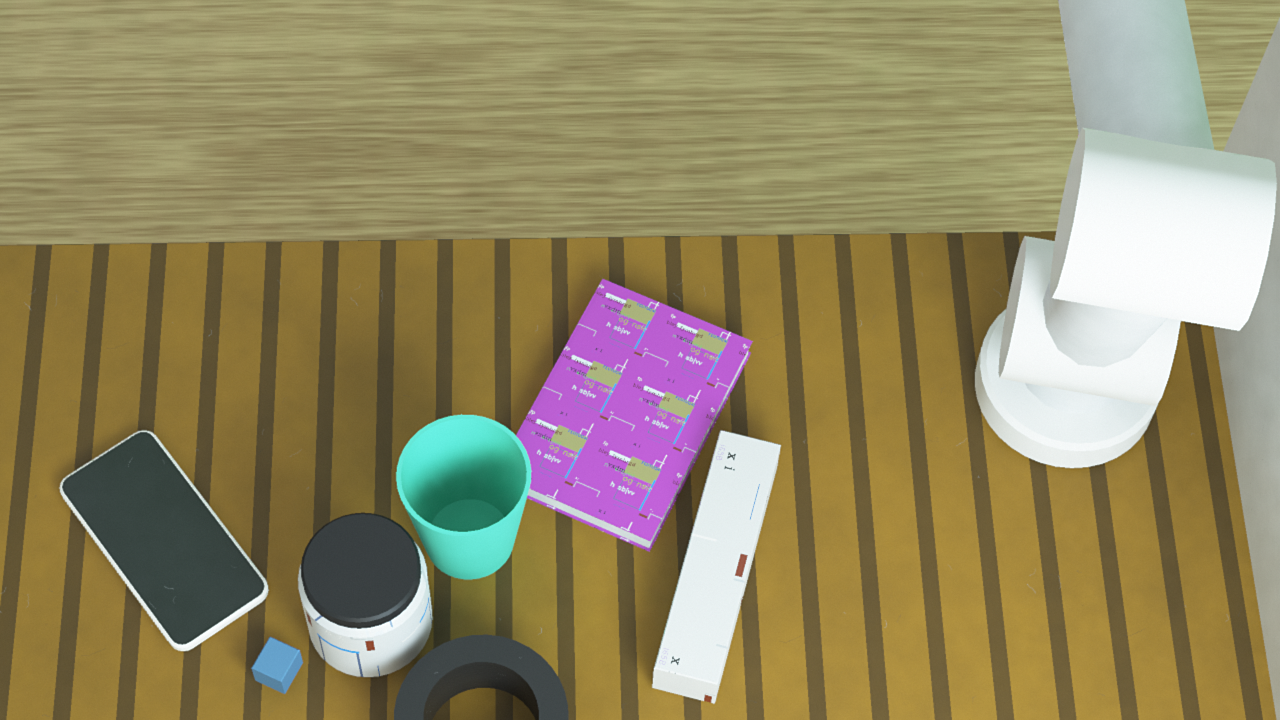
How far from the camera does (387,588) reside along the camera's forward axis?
161.0cm

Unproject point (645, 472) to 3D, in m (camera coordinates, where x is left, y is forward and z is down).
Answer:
(-0.004, 1.742, 0.079)

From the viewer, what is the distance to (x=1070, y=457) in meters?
1.754

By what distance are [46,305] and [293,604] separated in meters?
0.306

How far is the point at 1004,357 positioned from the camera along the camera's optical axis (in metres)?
1.705

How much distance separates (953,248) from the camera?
1.857 metres

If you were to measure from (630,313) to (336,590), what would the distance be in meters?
0.329

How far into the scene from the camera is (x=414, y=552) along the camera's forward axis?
5.323 ft

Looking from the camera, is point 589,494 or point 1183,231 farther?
point 589,494

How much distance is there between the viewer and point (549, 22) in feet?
9.242

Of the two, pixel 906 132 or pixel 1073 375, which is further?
pixel 906 132

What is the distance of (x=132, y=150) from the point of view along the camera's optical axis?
2721 mm

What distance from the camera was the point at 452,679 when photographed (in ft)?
5.415

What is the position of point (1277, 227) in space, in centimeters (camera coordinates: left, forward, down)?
(-43.0, 166.6, -8.9)

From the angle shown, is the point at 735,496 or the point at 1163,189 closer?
the point at 1163,189

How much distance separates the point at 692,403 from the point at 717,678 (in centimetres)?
21.8

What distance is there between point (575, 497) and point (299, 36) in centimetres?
121.3
